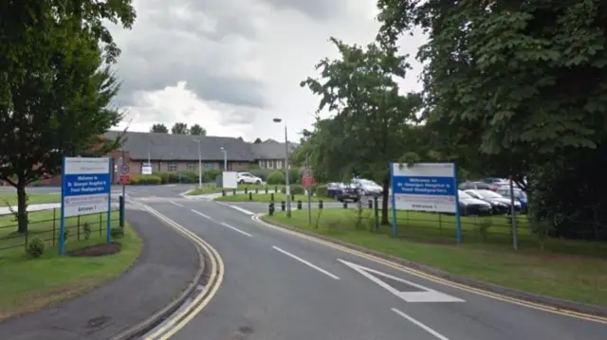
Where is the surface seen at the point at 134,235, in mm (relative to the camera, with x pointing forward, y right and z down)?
(19750, -6731, 2602)

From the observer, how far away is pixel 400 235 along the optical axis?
2028cm

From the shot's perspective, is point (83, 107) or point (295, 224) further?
point (295, 224)

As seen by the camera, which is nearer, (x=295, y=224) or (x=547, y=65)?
(x=547, y=65)

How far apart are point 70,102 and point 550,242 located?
19504 millimetres

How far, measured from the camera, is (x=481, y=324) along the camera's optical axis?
26.6ft

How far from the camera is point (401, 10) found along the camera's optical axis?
17.5 meters

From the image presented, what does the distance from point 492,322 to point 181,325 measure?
5.10 metres

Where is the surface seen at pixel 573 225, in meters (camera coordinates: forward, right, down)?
(20.78, 11.29, 2.34)

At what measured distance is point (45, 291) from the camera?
9.86m

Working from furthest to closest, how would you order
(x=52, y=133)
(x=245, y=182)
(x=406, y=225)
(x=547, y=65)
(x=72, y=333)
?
(x=245, y=182)
(x=406, y=225)
(x=52, y=133)
(x=547, y=65)
(x=72, y=333)

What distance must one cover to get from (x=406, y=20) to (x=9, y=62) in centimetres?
1342

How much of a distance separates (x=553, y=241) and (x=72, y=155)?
20.3 meters

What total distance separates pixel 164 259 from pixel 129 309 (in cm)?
561

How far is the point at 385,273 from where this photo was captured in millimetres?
12844

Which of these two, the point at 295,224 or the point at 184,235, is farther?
the point at 295,224

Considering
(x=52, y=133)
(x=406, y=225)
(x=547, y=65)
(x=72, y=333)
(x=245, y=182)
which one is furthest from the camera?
(x=245, y=182)

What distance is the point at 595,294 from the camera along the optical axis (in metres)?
10.0

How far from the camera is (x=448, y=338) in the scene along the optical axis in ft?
23.8

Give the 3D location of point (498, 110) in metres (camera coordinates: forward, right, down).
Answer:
(12.24, 4.80, -1.47)

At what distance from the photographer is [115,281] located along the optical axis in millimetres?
11070

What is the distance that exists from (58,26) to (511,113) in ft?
33.6

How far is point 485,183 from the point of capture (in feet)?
173
